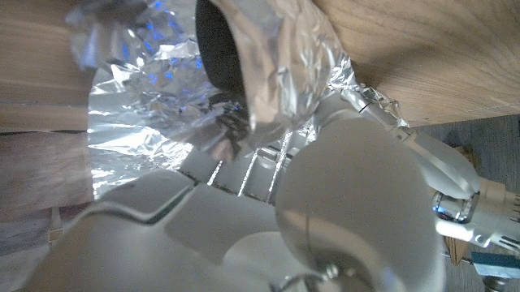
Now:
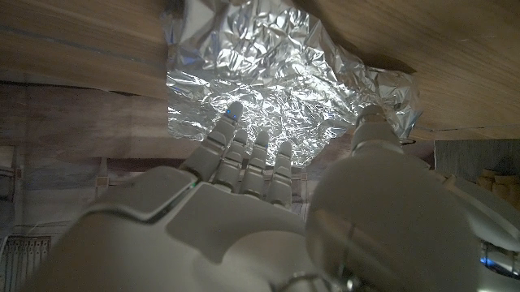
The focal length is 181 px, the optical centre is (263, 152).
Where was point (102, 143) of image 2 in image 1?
[51, 191]
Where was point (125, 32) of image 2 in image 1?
[49, 86]
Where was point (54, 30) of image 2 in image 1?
out of view
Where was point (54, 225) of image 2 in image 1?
out of view
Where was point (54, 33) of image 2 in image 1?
out of view
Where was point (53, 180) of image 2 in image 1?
out of view
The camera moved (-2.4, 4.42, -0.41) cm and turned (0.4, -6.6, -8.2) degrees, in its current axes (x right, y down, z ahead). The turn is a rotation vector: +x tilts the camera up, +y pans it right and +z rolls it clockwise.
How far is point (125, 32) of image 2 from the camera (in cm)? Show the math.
Match in image 1: (49, 86)
Lens distortion: small, but non-square pixels can throw off triangulation
Depth: about 22.5 cm
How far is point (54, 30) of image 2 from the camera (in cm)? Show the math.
Match in image 1: out of view, so can't triangulate
Depth: about 23.8 cm
